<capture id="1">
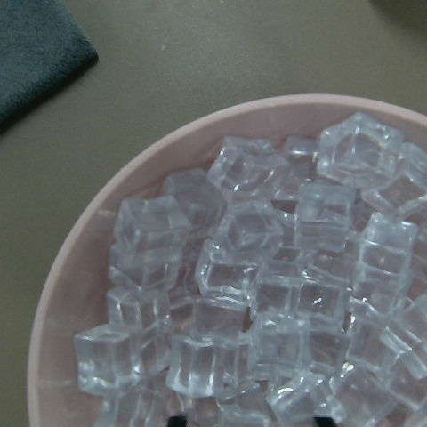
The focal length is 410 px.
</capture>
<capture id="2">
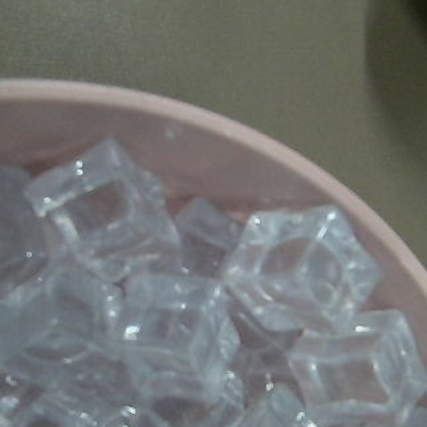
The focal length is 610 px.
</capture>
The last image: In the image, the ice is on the right.
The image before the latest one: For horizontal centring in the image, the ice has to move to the left.
